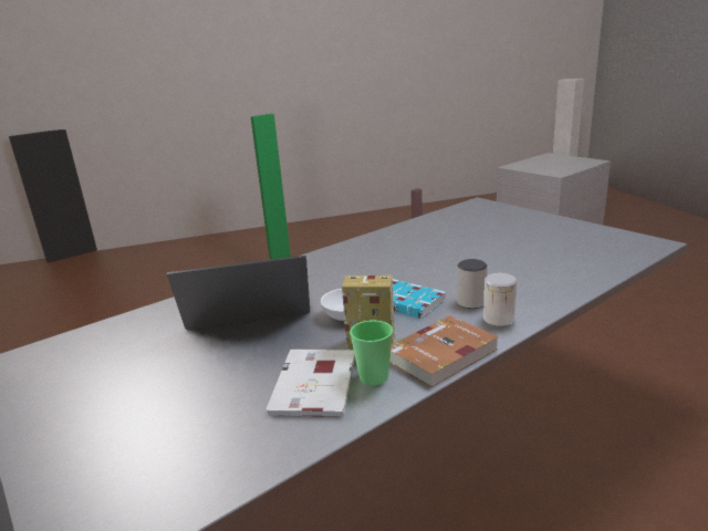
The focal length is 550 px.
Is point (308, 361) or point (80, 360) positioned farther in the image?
point (80, 360)

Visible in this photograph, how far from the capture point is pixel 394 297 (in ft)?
4.685

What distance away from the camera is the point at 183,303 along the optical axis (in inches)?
51.68

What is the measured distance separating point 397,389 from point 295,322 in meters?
0.387

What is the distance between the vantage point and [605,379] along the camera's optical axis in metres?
2.220

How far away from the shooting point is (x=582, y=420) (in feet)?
6.569

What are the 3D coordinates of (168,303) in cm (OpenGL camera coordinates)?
(-51.9, -10.7, -153.7)

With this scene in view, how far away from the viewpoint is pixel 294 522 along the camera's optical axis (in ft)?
5.455

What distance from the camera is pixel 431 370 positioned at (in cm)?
109.7

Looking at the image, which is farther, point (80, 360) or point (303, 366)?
point (80, 360)

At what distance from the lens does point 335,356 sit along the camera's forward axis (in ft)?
3.937

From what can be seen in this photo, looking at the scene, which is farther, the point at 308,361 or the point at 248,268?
the point at 248,268

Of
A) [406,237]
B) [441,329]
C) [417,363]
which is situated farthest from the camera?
[406,237]

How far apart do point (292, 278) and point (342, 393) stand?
0.353 m

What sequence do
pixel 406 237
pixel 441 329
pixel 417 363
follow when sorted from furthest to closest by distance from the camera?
1. pixel 406 237
2. pixel 441 329
3. pixel 417 363

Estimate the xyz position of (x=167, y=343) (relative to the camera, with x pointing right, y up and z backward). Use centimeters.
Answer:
(-45.1, -18.9, -132.9)

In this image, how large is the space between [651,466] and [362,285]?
127.5 centimetres

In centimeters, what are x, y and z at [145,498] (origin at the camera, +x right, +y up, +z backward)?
(-33.2, -37.0, -87.3)

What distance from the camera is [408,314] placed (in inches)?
54.42

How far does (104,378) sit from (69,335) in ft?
0.901

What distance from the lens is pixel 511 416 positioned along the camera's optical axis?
205.0 cm

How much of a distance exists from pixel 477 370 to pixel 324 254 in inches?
30.87

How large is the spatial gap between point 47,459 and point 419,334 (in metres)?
0.761
